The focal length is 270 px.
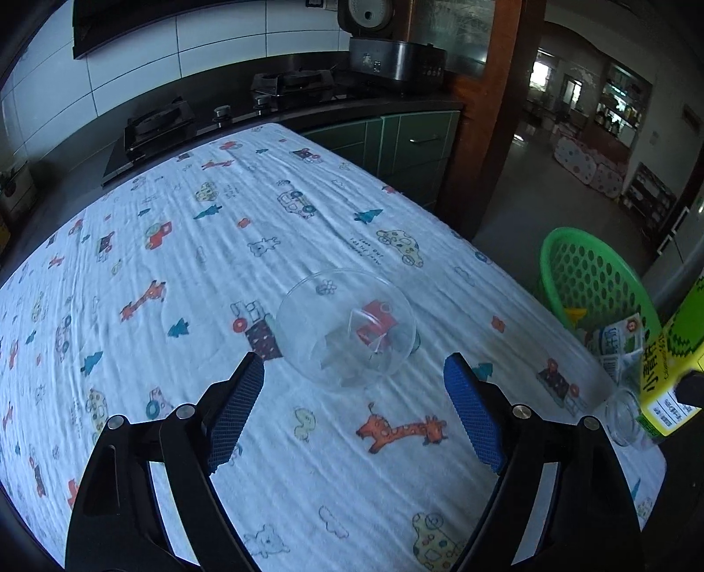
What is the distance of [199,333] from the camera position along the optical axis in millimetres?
164

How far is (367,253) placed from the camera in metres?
0.219

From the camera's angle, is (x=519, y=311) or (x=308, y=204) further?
(x=308, y=204)

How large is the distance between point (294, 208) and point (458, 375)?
21.5 centimetres

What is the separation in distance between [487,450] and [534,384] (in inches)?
4.80

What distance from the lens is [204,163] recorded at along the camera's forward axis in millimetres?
321

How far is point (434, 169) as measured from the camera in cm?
95.3

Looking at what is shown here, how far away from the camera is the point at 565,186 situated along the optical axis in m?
2.193

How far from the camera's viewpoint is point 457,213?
1.133m

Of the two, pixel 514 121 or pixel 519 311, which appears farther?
pixel 514 121

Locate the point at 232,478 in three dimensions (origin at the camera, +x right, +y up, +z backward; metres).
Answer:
(-0.067, -0.106, -0.110)

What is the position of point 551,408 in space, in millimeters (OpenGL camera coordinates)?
(138, -87, -138)

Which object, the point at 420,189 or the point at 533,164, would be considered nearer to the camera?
the point at 420,189

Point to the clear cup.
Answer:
(348, 328)

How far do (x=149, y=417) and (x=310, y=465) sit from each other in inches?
4.29

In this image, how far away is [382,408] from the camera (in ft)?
0.470

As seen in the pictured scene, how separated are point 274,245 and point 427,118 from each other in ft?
2.542

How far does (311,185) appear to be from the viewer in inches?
11.10
